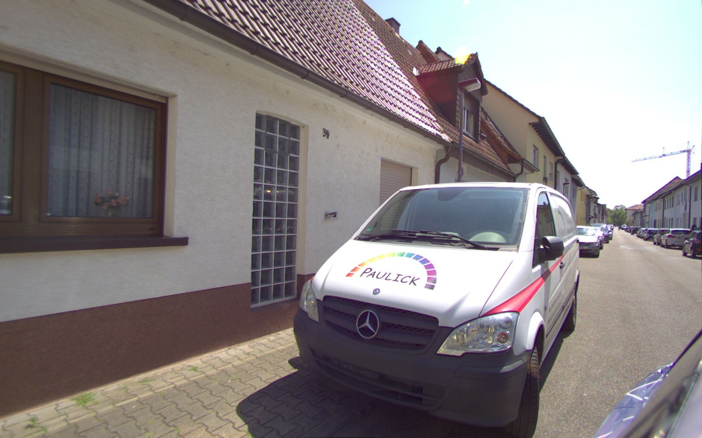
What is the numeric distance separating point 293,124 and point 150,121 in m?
1.71

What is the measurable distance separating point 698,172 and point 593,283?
32.3 meters

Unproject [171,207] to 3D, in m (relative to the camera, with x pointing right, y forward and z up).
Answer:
(-1.68, 3.50, 0.07)

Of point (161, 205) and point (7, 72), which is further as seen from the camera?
point (161, 205)

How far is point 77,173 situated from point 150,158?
63cm

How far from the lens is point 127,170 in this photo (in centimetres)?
361

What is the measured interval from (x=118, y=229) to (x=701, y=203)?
4645cm

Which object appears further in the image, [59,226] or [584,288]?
[584,288]

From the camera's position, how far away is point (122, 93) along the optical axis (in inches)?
128

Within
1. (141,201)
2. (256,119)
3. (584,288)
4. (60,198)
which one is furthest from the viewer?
(584,288)

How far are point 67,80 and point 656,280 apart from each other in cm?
1300

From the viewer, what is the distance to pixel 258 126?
437 cm

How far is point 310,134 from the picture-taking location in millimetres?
4938

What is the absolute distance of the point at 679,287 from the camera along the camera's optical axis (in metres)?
8.73

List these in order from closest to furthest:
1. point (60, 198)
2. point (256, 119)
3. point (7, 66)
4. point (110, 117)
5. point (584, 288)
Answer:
point (7, 66)
point (60, 198)
point (110, 117)
point (256, 119)
point (584, 288)

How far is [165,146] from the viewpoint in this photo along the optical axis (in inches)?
139

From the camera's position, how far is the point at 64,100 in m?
3.14

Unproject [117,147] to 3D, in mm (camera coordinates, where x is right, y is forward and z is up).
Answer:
(-2244, 3564, 638)

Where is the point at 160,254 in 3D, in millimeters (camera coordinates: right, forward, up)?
(-1712, 3347, -357)

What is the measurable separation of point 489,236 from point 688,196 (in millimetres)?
52877

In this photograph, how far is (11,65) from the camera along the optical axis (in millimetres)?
2650

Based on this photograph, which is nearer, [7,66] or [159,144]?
[7,66]

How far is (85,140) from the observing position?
3260mm
